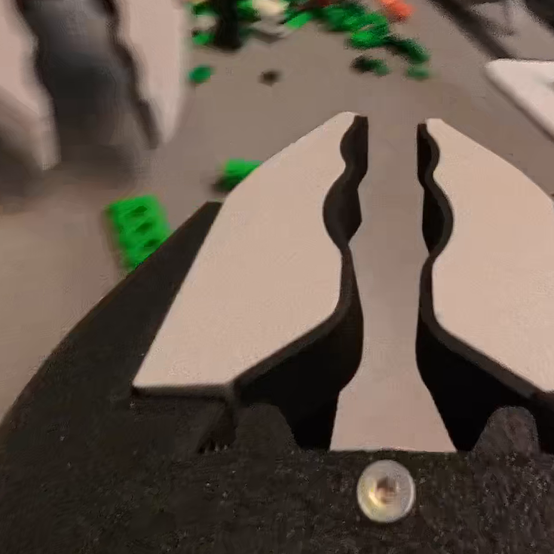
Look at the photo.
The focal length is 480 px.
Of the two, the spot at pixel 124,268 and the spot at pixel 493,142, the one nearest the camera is the spot at pixel 124,268.
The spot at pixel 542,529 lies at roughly 5 centimetres from the camera.
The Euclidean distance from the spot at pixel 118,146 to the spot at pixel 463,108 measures 23 centimetres.
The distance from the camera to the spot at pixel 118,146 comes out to 22 centimetres.
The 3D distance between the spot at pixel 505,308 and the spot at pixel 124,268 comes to 15 centimetres.
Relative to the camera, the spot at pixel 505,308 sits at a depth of 7 centimetres.
